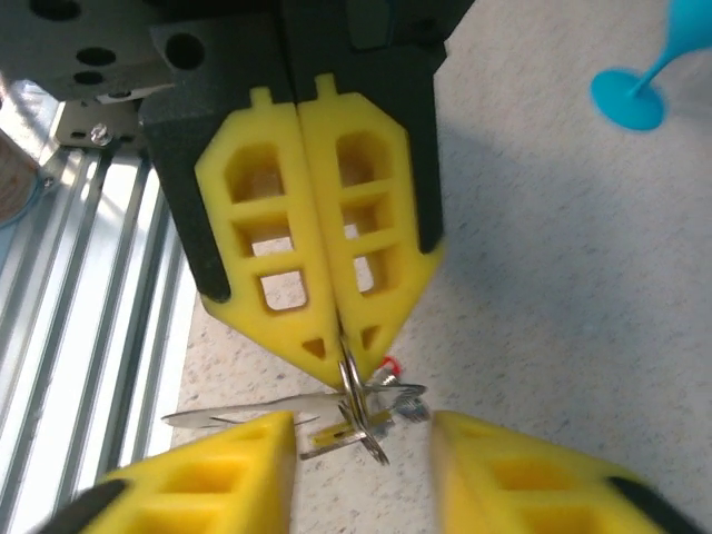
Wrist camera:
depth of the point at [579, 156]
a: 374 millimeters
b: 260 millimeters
a
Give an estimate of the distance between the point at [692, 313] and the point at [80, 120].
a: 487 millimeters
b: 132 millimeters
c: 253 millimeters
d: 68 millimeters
a
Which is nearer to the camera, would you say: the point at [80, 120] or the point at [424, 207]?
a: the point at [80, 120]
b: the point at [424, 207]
b
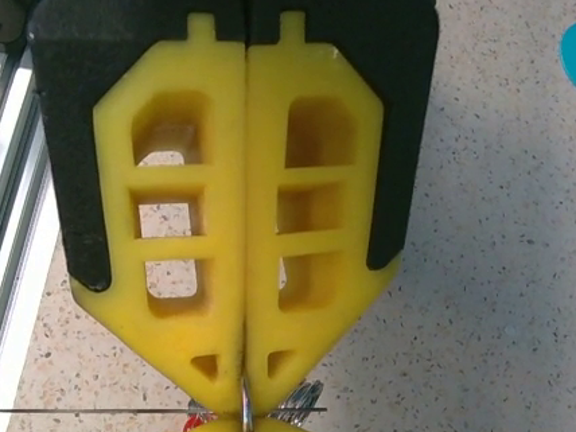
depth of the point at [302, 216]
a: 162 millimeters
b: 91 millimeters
b
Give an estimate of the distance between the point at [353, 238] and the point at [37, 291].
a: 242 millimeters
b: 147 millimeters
a
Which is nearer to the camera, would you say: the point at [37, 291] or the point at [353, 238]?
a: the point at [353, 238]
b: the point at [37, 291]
a
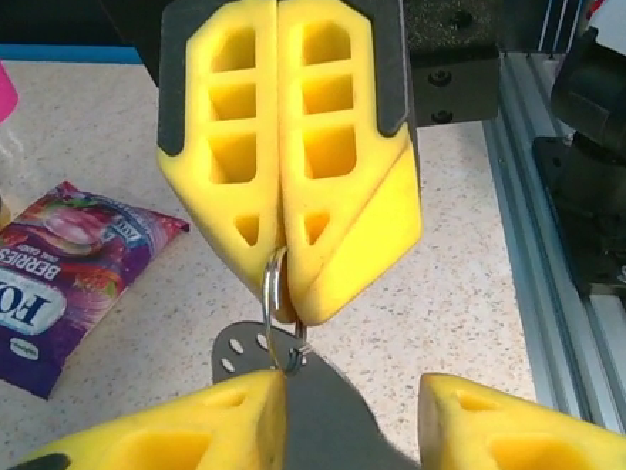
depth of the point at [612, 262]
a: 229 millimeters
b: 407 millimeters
b
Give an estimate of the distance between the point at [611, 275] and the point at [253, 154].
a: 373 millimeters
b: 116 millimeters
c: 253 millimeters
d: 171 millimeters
a
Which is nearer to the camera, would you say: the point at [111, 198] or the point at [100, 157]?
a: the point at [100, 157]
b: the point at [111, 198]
b
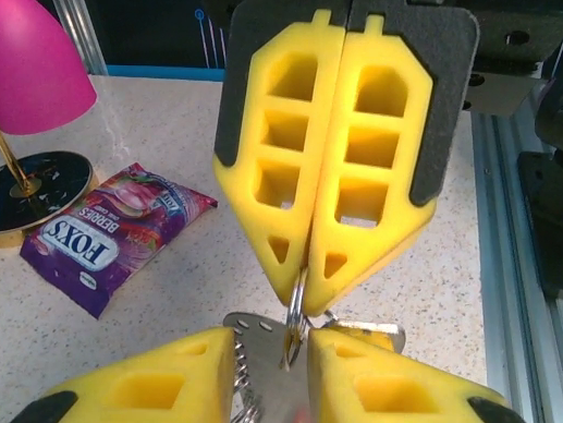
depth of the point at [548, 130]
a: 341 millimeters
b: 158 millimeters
a
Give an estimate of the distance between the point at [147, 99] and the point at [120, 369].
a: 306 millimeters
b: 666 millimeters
b
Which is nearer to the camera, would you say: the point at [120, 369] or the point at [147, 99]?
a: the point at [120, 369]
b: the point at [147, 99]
a
